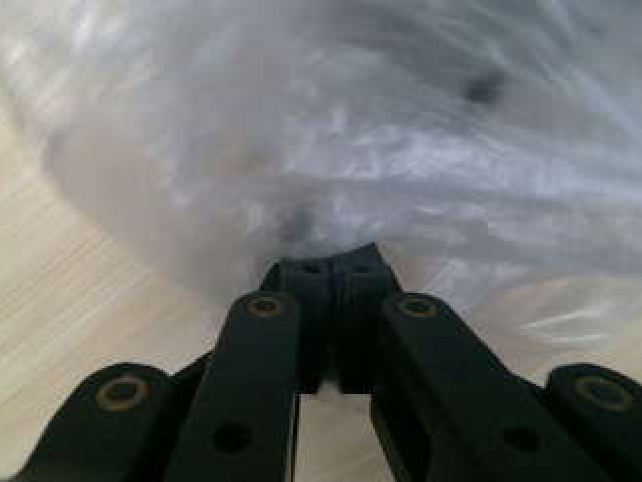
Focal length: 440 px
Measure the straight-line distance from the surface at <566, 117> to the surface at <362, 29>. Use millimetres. 51 millimetres
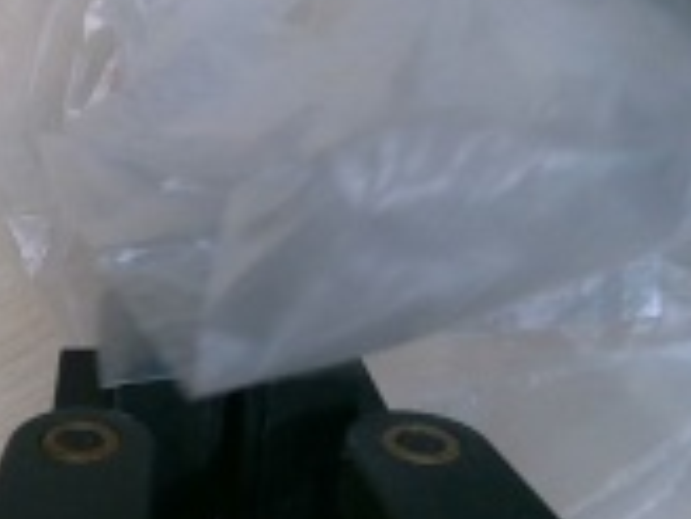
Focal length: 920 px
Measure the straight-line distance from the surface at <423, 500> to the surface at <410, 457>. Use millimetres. 6 millimetres
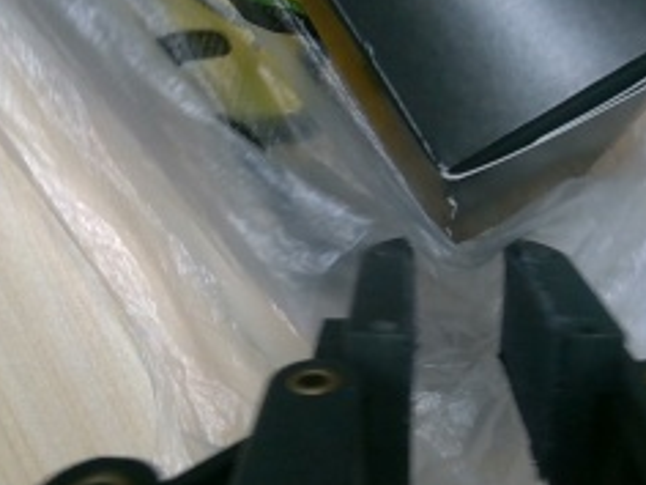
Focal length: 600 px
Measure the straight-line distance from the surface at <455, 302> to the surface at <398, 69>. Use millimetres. 49 millimetres
